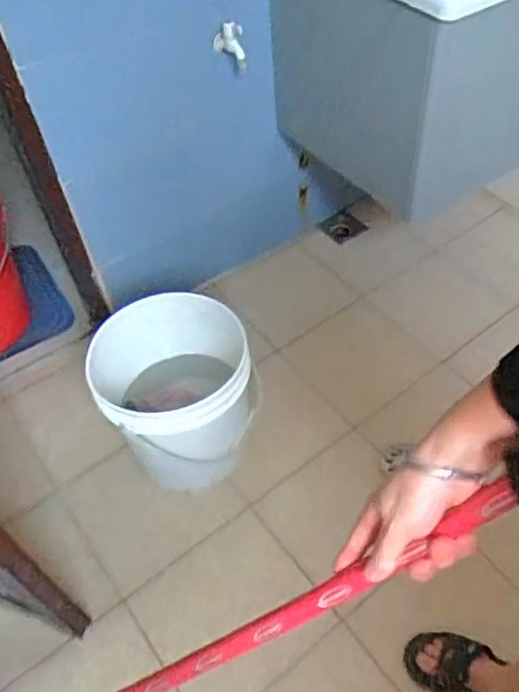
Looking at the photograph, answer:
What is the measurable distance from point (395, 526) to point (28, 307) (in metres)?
1.370

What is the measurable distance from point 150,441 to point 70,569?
1.063 ft

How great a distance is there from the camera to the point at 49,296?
1.642 meters

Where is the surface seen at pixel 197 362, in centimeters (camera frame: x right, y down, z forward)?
(-13.0, 3.3, 141.0)

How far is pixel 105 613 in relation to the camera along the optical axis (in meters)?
1.284

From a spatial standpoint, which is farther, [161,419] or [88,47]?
[88,47]

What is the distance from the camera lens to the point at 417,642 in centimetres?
115.4

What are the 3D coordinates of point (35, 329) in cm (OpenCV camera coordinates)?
(-55.5, -4.6, 165.1)

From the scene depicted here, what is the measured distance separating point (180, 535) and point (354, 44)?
112.9 cm

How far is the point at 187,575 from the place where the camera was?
1244 millimetres

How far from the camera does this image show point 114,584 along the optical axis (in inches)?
51.94

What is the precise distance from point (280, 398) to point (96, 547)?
51.3 cm

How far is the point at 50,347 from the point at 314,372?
676mm

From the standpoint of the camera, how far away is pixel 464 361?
154.5 cm

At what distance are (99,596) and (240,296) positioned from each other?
32.58 inches

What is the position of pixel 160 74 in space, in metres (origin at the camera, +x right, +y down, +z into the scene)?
(-0.248, -0.697, 1.605)

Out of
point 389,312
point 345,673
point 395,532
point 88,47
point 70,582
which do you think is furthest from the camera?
point 389,312

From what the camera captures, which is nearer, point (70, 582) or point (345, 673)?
point (345, 673)

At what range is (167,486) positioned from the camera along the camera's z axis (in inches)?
56.12

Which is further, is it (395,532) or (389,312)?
(389,312)

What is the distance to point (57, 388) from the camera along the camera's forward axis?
171.0 cm

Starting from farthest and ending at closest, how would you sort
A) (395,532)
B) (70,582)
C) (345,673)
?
(70,582), (345,673), (395,532)

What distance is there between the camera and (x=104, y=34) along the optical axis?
145.8 centimetres
